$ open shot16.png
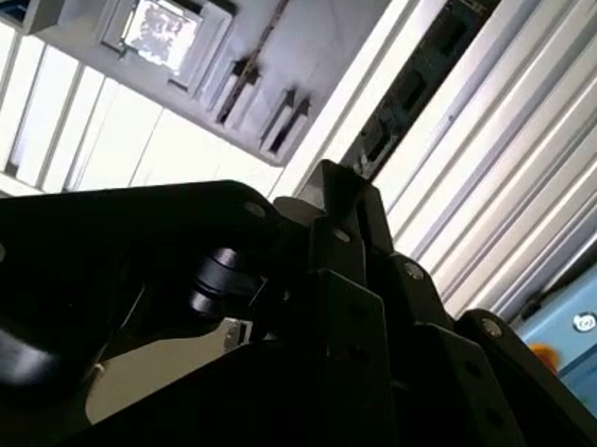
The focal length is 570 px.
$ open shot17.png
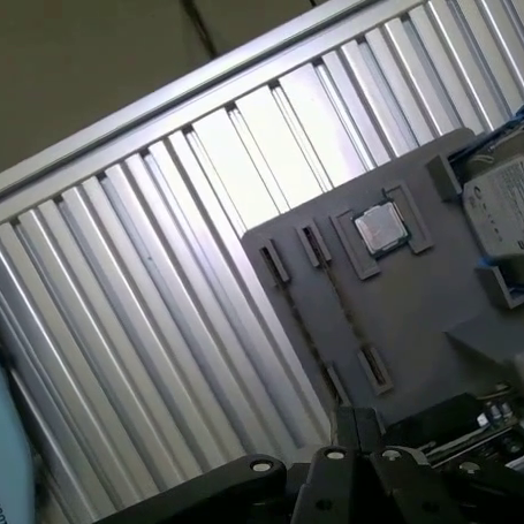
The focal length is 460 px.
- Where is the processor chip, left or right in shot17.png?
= right
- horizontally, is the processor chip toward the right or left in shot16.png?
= left
